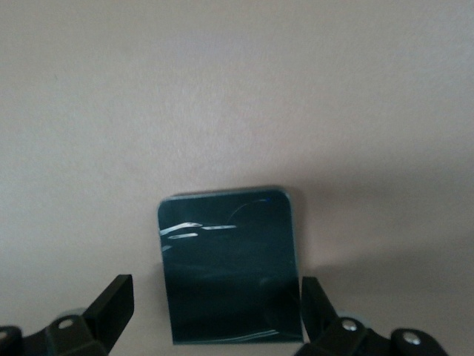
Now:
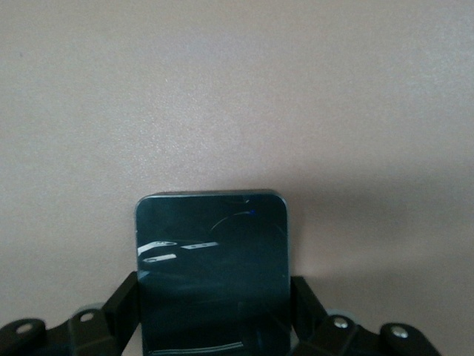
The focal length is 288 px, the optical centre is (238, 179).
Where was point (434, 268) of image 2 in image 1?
[438, 249]
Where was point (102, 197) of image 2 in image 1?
[133, 198]
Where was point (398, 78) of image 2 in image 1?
[396, 75]
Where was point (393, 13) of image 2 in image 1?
[389, 14]
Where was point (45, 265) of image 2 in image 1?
[87, 260]
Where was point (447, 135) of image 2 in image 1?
[446, 124]
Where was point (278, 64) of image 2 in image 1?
[283, 69]
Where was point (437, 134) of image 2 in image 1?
[436, 124]
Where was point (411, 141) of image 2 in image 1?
[411, 132]
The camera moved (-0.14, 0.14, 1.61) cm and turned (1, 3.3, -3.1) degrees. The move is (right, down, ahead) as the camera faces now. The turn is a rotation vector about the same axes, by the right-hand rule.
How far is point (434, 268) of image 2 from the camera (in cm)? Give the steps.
Same point in image 1: (438, 249)
Lens distortion: small
Without the rotation = (438, 249) rotated by (-1, -3.3, 3.1) degrees = (411, 262)
Parallax in x = 411 − 434 = -23 px
Pixels from centre = 411 − 238 = 173 px
Depth = (focal length × move right − pixels from centre × move ahead) ÷ parallax = (288 × (-0.14) − 173 × 1.61) ÷ (-23) = (-40.32 − 278.53) ÷ (-23) = -318.85 ÷ (-23) = 13.9 cm
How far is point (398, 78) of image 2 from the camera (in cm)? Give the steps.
Same point in image 1: (396, 75)
Lens distortion: small
Without the rotation = (396, 75) rotated by (-1, -3.3, 3.1) degrees = (379, 92)
Parallax in x = 379 − 398 = -19 px
Pixels from centre = 379 − 238 = 141 px
Depth = (focal length × move right − pixels from centre × move ahead) ÷ parallax = (288 × (-0.14) − 141 × 1.61) ÷ (-19) = (-40.32 − 227.01) ÷ (-19) = -267.33 ÷ (-19) = 14.1 cm
